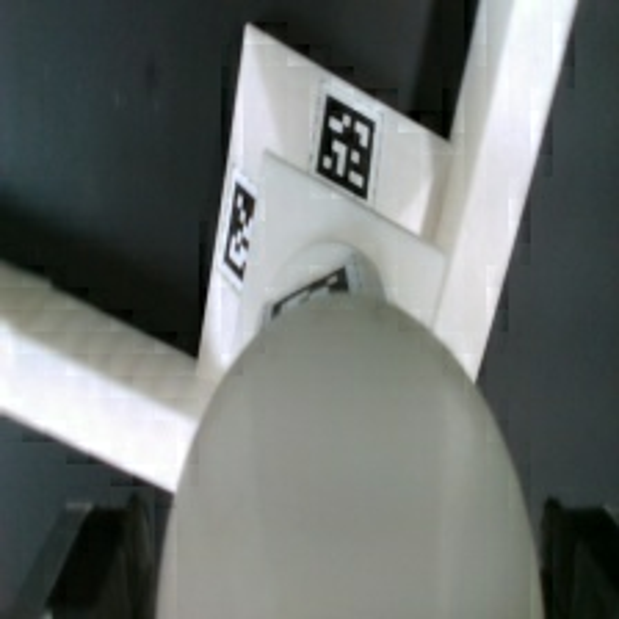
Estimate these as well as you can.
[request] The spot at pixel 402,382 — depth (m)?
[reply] 0.065 meters
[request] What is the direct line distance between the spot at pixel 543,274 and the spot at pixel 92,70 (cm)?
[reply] 19.6 centimeters
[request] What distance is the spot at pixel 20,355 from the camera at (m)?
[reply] 0.161 meters
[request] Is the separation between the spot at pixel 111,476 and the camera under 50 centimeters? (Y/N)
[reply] Y
